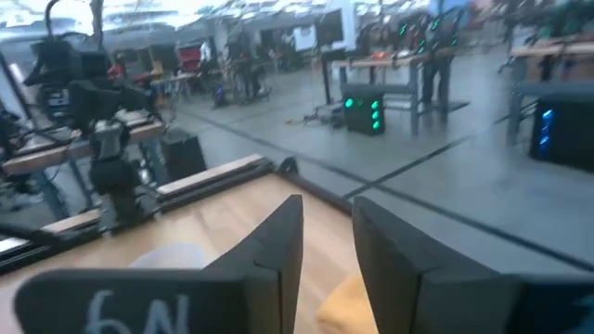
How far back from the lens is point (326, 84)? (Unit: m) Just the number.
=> 4.787
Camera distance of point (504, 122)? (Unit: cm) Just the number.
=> 347.6
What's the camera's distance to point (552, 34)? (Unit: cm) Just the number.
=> 268.1
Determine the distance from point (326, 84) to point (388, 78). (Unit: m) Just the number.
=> 1.227
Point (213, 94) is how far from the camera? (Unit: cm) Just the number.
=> 543.0
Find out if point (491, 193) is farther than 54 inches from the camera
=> yep
